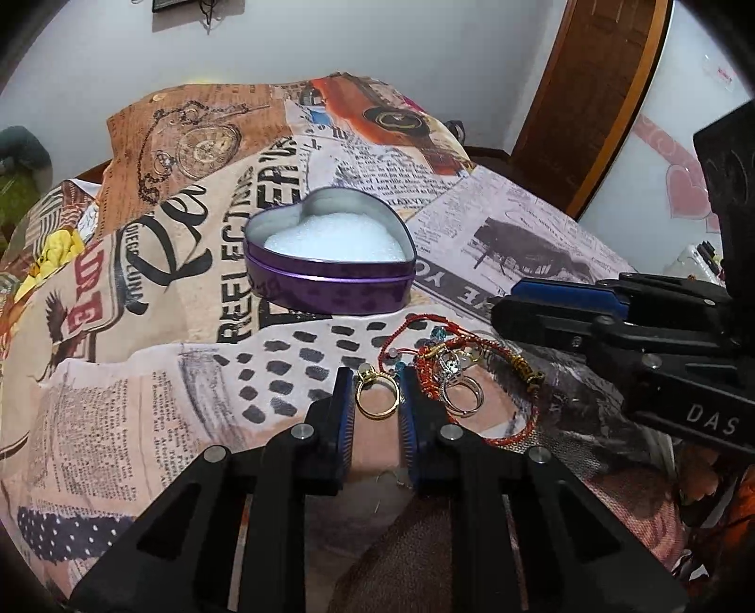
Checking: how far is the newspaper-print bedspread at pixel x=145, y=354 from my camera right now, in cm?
12.4 centimeters
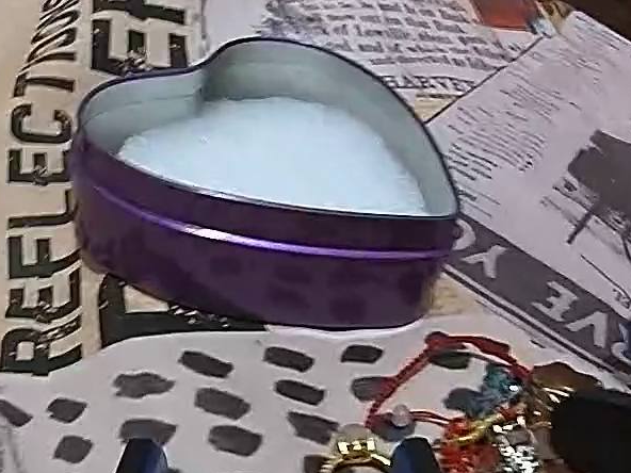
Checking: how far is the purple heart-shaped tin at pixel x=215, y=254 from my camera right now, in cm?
14.9 centimeters
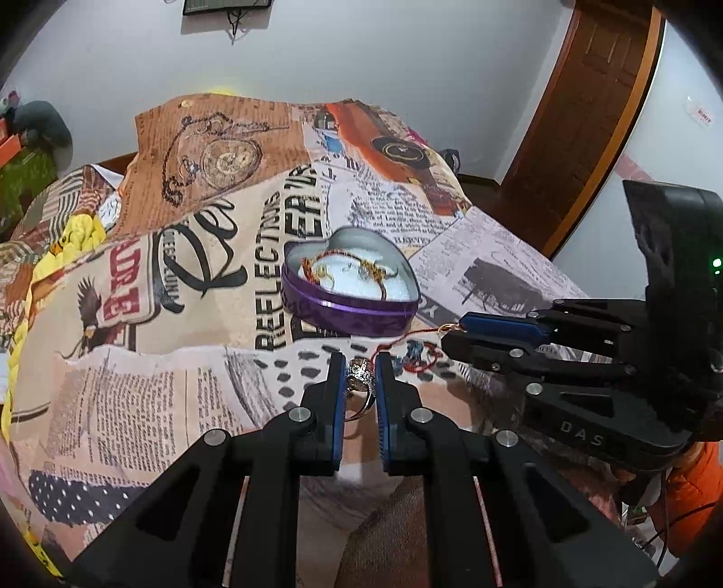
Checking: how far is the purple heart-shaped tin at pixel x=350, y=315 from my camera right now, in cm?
18.2 centimeters
